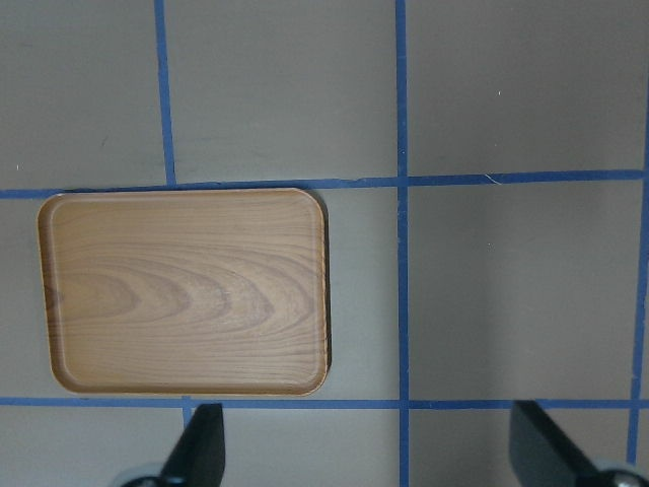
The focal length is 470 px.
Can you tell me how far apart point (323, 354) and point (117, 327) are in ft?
0.75

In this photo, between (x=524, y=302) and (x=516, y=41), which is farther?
(x=524, y=302)

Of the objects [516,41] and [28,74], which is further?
[28,74]

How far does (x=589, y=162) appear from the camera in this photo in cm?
46.8

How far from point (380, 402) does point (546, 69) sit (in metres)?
0.38

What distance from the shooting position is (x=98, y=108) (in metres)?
0.49

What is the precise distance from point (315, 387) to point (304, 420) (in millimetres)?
44

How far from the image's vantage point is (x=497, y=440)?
20.19 inches

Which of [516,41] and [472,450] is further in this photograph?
[472,450]

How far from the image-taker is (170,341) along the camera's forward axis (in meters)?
0.52

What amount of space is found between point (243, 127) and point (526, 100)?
282mm

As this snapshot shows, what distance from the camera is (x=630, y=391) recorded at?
495 millimetres

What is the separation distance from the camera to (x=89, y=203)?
50.4 centimetres

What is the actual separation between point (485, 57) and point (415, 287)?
238mm

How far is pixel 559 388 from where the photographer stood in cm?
50.0

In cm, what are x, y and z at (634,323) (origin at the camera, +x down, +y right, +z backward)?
(8.2, 31.0, -48.6)

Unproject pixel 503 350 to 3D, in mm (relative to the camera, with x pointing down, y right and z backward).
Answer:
(113, 180, -499)

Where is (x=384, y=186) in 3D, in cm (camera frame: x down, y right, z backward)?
(-5.8, 5.3, -48.4)

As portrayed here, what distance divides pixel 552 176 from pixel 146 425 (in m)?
0.51

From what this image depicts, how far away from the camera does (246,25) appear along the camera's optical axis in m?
0.47

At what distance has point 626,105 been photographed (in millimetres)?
459
